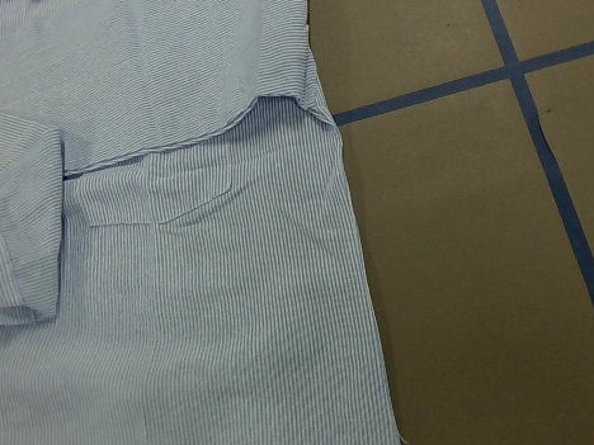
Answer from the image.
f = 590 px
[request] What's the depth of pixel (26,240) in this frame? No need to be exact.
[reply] around 0.43 m
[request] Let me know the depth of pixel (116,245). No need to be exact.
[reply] around 0.43 m
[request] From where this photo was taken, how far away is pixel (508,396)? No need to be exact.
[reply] around 0.34 m
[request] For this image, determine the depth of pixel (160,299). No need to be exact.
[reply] around 0.41 m
